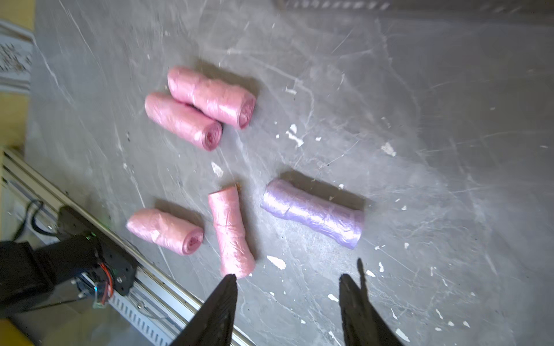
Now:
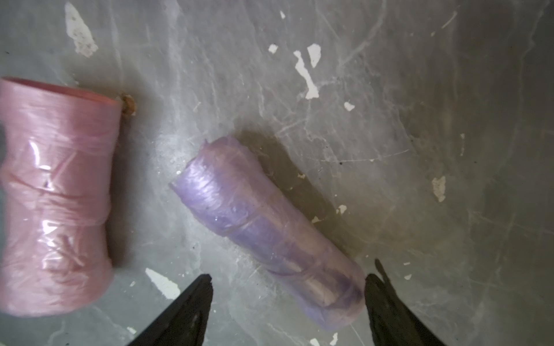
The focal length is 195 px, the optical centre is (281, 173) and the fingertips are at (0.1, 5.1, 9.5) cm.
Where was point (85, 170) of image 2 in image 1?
[234, 214]
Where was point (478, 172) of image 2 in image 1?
[406, 129]
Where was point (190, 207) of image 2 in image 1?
[269, 211]
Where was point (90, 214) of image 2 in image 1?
[240, 231]
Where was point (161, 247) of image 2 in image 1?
[269, 243]
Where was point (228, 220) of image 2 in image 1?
[283, 210]
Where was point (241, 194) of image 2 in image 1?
[284, 197]
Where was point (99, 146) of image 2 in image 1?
[235, 204]
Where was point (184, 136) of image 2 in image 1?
[260, 188]
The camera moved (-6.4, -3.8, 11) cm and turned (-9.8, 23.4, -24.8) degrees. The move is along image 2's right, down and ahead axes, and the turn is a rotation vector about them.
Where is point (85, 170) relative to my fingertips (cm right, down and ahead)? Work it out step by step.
Match in image 1: (234, 214)
Lens distortion: small, but non-square pixels can throw off triangulation
Depth by eye ~ 8.8 cm
Right of the camera = (x - centre x) * depth / focal length = (85 - 281) * 8.8 / 195 = -8.8 cm
Down from the camera = (y - centre y) * depth / focal length = (170 - 173) * 8.8 / 195 = -0.1 cm
Offset = (right, down, depth) - fingertips = (-8.8, -0.1, 8.8) - (0.1, 5.1, 9.5) = (-8.9, -5.2, -0.7) cm
Is that point where the fingertips would close? no
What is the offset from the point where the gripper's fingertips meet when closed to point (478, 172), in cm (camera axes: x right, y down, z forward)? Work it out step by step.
Match in image 1: (406, 129)
Lens distortion: small
With the camera's turn undone = (406, 129) rotated by (9.8, -23.4, 24.8) degrees = (329, 138)
Disparity in x = 329 - 478 = -149 px
Pixels from centre = 329 - 281 = 48 px
Depth = (focal length * move right - pixels from centre * move ahead) / disparity = (195 * (-6.4) - 48 * 11) / (-149) = (-1248 - 528) / (-149) = -1776 / (-149) = 11.9 cm
Right of the camera = (x - centre x) * depth / focal length = (478 - 281) * 11.9 / 195 = 12.0 cm
Down from the camera = (y - centre y) * depth / focal length = (172 - 173) * 11.9 / 195 = -0.1 cm
Offset = (right, down, depth) - fingertips = (12.0, -0.1, 11.9) - (0.1, 5.1, 9.5) = (11.9, -5.2, 2.4) cm
Is that point where the fingertips would close? no
